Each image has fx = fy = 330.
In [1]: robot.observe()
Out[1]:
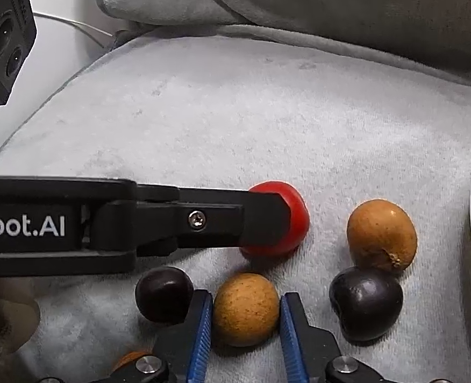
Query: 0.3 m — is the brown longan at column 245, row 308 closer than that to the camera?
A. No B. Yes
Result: B.
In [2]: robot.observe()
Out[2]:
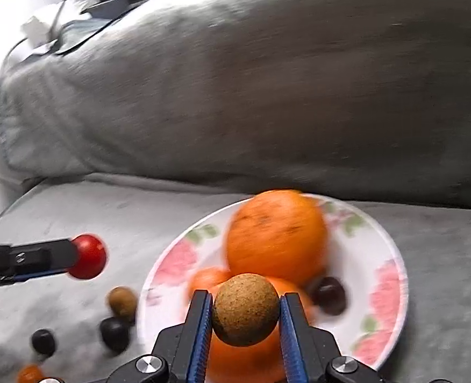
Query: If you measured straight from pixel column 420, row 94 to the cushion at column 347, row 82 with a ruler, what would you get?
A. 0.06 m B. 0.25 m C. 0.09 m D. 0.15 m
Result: A.
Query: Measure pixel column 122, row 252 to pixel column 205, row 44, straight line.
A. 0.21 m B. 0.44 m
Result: A.
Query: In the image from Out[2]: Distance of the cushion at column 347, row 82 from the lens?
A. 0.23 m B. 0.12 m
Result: A.
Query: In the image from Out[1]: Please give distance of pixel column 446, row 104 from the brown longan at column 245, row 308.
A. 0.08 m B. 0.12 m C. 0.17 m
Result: C.
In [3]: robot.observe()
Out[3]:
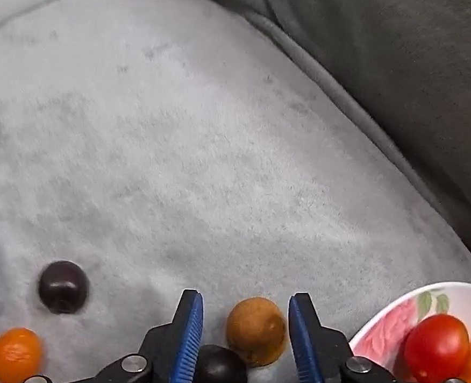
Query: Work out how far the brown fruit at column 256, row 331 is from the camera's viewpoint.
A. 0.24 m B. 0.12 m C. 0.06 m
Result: B.
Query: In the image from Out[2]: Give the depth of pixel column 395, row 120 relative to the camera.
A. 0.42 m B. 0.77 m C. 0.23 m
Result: C.
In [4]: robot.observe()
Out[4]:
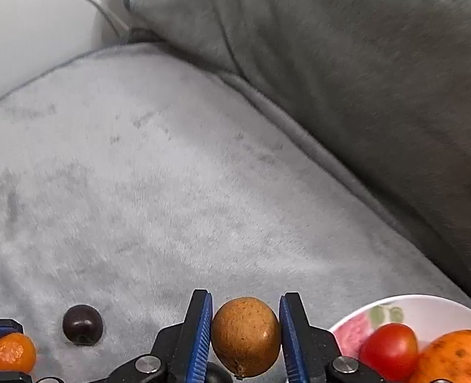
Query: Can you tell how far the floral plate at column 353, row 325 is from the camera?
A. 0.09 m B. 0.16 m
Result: B.
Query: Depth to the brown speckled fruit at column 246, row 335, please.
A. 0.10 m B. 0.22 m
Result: A.
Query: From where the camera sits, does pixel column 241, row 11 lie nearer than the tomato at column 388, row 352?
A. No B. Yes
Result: A.
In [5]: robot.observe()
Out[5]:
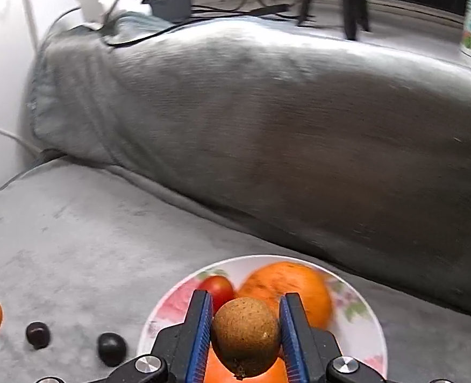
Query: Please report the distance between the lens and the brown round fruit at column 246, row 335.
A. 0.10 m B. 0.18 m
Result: A.
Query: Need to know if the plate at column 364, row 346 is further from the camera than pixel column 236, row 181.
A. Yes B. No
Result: B.
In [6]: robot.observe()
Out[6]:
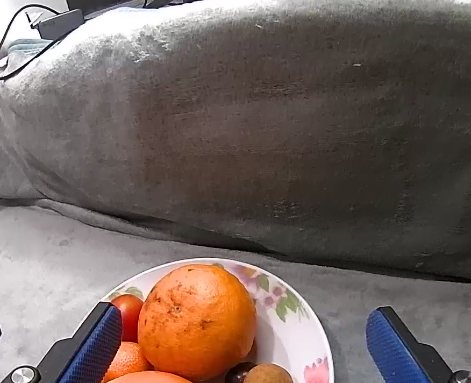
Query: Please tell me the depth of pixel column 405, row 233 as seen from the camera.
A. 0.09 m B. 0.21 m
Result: B.
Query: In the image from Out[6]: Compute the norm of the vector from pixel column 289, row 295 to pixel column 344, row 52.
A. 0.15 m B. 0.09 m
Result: A.
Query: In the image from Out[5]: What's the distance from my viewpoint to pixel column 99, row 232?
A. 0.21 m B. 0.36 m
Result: B.
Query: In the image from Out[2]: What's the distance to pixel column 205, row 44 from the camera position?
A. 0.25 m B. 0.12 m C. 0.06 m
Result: A.
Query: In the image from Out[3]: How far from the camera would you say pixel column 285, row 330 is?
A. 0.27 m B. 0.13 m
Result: B.
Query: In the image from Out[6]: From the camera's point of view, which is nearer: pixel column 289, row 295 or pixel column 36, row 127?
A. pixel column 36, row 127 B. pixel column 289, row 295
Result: B.
